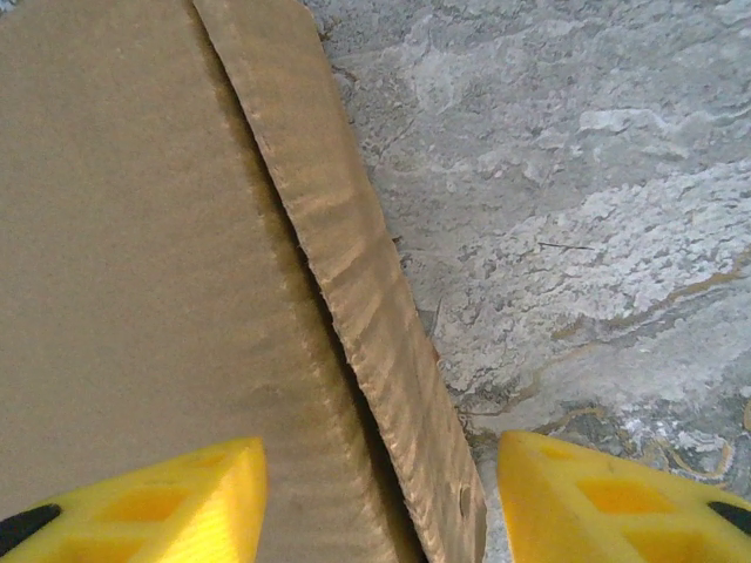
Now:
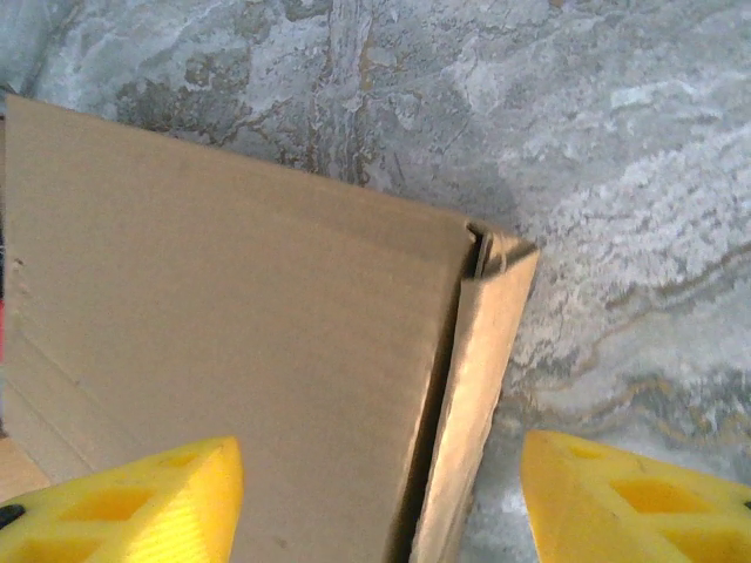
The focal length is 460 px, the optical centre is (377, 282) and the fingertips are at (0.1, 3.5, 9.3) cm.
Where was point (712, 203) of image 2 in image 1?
[666, 243]
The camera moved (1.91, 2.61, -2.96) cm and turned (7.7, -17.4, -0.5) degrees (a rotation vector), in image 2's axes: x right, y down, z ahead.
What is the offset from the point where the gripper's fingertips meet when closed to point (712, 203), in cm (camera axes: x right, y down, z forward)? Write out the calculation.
Same point in image 1: (666, 243)
Lens distortion: small
With the camera's turn undone = (666, 243) rotated by (-7.7, 17.4, 0.5) degrees = (915, 307)
Disparity in x = 915 − 712 = 203 px
Pixels from centre = 915 − 377 = 538 px
Depth = (focal length × move right − pixels from centre × move ahead) ÷ disparity = (460 × 1.91 − 538 × (-2.96)) ÷ 203 = (878.6 − (-1592.48)) ÷ 203 = 2471.08 ÷ 203 = 12.2 cm
Right of the camera = (x − centre x) × depth ÷ focal length = (712 − 377) × 12.2 ÷ 460 = 8.9 cm
Down from the camera = (y − centre y) × depth ÷ focal length = (203 − 282) × 12.2 ÷ 460 = -2.1 cm
Offset = (right, down, depth) − fingertips = (8.9, -2.1, 12.2) − (0.1, 3.5, 9.3) = (8.8, -5.6, 2.9) cm
Between the fingers? no
